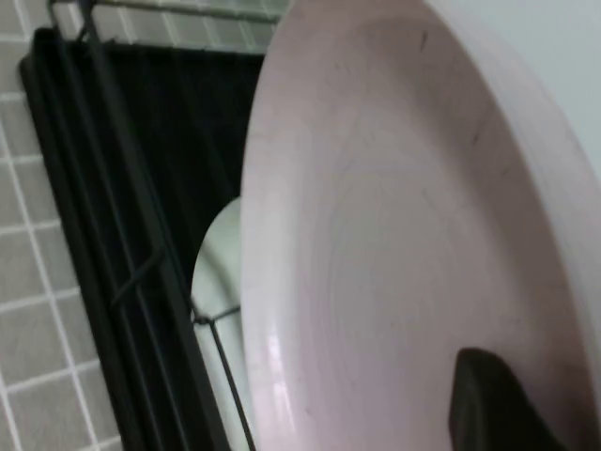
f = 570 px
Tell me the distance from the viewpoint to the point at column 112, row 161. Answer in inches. About 15.2 in from the camera.
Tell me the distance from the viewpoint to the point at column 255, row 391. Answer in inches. About 9.0 in from the camera.
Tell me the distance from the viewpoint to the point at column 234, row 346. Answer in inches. About 12.9 in from the camera.
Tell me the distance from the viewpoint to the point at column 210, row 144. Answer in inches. About 17.4 in from the camera.
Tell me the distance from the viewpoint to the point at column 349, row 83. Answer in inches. About 6.5 in from the camera.
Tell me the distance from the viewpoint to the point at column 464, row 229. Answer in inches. About 5.5 in from the camera.
